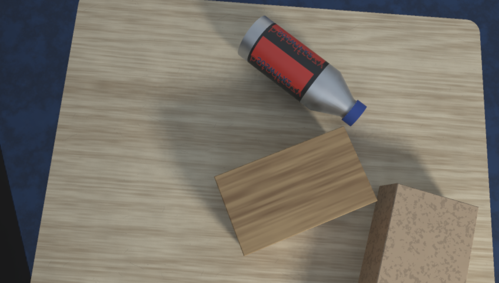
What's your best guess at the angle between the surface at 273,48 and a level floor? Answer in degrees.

Around 16 deg

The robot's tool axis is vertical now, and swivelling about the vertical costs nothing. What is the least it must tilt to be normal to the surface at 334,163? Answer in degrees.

Around 0 deg

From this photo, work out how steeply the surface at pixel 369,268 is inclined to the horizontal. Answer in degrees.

Around 90 deg

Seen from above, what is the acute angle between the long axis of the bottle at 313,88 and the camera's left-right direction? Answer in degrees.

Around 39 deg

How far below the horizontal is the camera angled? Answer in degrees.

Around 79 deg

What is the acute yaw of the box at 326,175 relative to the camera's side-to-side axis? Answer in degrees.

Around 22 deg

